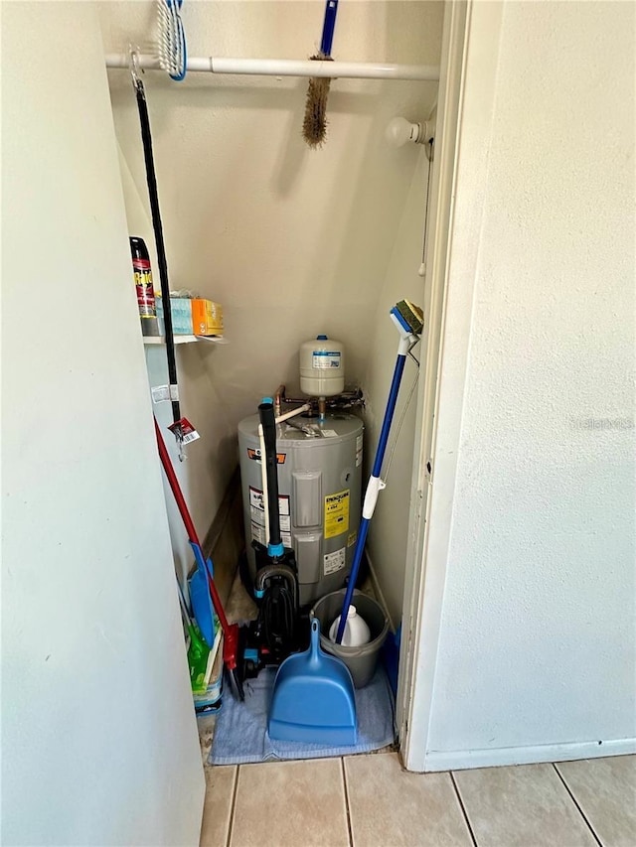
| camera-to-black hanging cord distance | 1149 mm |
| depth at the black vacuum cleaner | 1431 mm |
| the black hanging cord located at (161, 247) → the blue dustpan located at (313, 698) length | 1326 mm |
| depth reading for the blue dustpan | 1294 mm |
